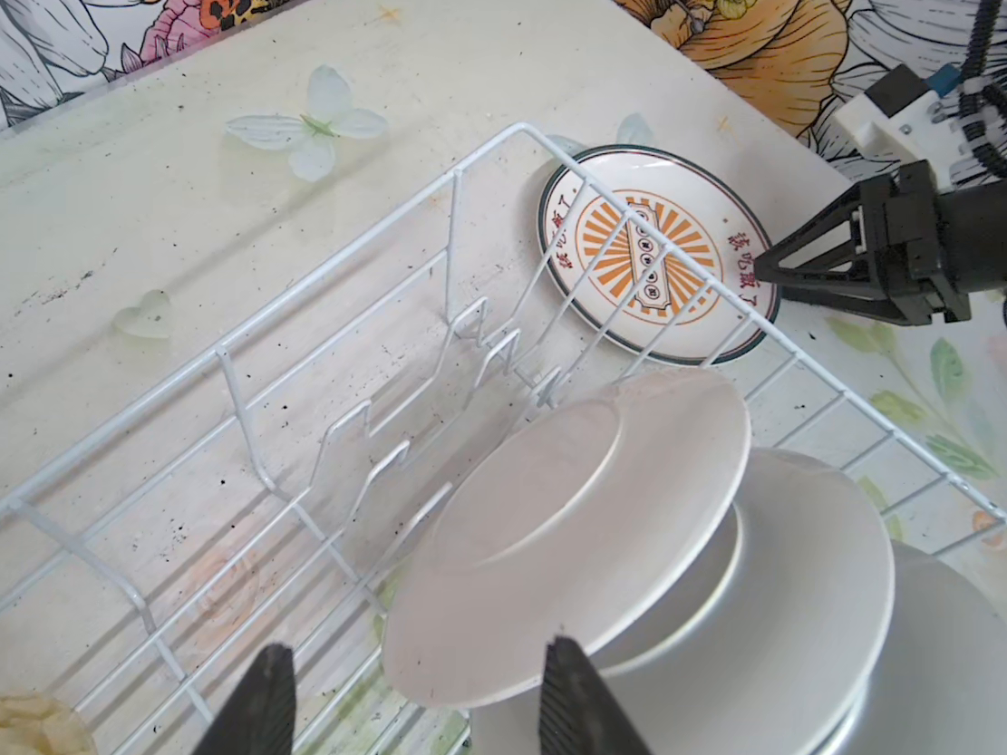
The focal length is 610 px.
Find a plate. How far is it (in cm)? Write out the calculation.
Pixel: (585, 516)
Opposite edges: (391, 682), (737, 390)
Size in the image = sqrt((737 - 391)**2 + (682 - 390)**2) = 453 px
Real size ~ 16.4 cm
Distance = focal length * real size / size in the image = 610 * 16.4 / 453 = 22.1 cm
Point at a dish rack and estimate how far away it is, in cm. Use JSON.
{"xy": [217, 530], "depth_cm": 32.3}
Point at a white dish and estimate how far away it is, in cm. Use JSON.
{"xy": [742, 689], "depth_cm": 18.2}
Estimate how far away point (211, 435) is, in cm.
33.8
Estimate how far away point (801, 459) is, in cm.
24.0
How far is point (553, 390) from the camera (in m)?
0.386
